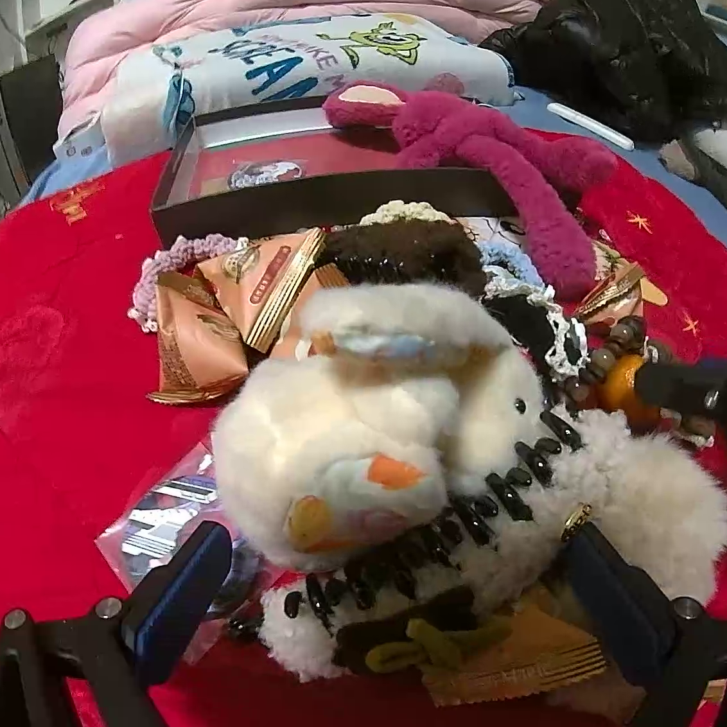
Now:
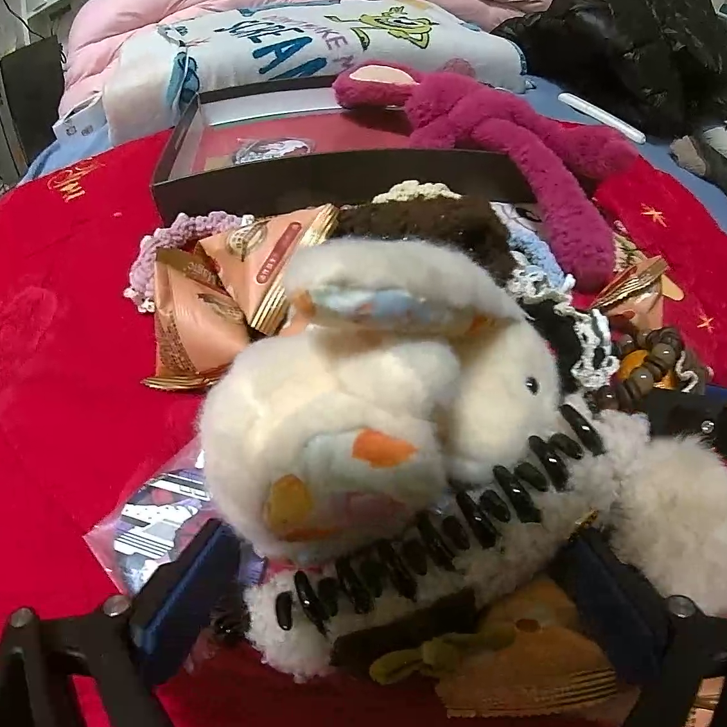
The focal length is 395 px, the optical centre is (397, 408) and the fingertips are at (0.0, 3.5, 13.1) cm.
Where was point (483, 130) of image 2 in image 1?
[466, 147]
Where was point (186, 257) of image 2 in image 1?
[185, 280]
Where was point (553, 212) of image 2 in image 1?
[533, 226]
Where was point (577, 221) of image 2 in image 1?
[556, 233]
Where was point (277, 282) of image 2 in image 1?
[269, 302]
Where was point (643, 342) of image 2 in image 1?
[623, 348]
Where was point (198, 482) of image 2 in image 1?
[198, 487]
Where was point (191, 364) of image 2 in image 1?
[192, 379]
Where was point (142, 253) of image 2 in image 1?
[144, 275]
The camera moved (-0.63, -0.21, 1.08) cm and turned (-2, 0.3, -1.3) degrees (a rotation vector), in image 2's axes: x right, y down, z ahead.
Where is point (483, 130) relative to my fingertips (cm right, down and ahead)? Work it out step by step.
Match in image 1: (466, 147)
Lens distortion: too large to triangulate
Estimated depth ~ 21.4 cm
Right of the camera ~ 5.9 cm
Down from the camera ~ -18.9 cm
From the fingertips = (right, down, depth) - fingertips = (5.9, -18.9, 21.4) - (0.0, 3.5, 13.1) = (5.9, -22.4, 8.3) cm
Is that point where the fingertips would close? no
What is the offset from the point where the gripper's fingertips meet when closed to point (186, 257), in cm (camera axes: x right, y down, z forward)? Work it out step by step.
Match in image 1: (185, 280)
Lens distortion: too large to triangulate
Estimated depth ~ 13.2 cm
Right of the camera ~ -8.4 cm
Down from the camera ~ -6.0 cm
From the fingertips = (right, down, depth) - fingertips = (-8.4, -6.0, 13.2) - (0.0, 3.5, 13.1) = (-8.4, -9.5, 0.1) cm
Is that point where the fingertips would close? no
